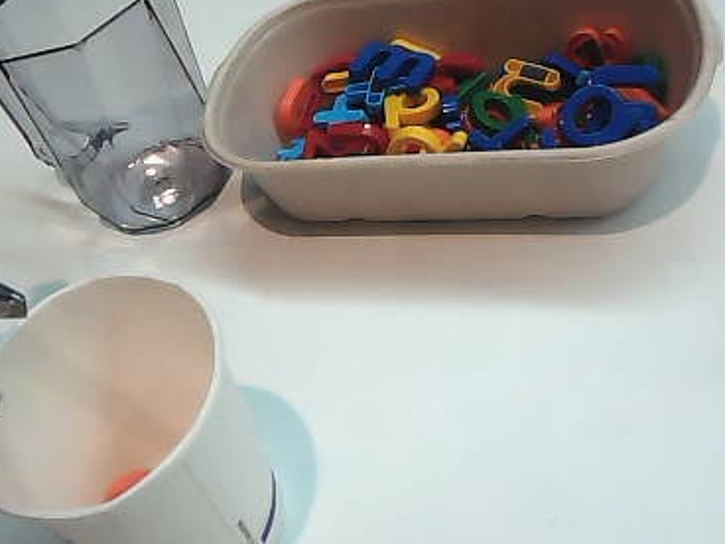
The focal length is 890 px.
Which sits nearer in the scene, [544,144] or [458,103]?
[544,144]

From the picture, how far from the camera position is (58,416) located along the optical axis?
257 mm

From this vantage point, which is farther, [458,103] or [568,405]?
[458,103]

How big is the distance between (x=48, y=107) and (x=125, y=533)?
17.5 cm

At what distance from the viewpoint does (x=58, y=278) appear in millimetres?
382

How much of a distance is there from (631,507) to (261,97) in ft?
0.728

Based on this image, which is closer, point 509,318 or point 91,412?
point 91,412

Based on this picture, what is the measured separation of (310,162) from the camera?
1.037 ft

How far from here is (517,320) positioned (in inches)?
12.32

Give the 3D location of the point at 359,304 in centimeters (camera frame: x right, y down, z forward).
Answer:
(-0.1, 1.2, 33.4)

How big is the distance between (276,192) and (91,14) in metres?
0.116

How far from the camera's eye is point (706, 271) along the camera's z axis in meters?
0.309

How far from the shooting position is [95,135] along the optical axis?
33.7 cm

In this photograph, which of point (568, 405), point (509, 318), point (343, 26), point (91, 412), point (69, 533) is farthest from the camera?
point (343, 26)

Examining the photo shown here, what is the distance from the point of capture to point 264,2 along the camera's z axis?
487 millimetres

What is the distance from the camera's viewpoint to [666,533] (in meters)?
0.256

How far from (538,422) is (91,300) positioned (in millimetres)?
142

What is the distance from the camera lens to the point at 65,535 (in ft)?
0.712

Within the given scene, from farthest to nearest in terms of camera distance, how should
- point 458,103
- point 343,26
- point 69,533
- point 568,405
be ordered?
point 343,26 > point 458,103 > point 568,405 > point 69,533

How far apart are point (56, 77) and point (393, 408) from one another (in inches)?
6.56

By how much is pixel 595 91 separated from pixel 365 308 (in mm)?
110

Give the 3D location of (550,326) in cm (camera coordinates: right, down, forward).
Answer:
(6.3, 1.8, 30.8)

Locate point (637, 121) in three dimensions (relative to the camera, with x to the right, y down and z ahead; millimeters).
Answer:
(92, -51, 307)
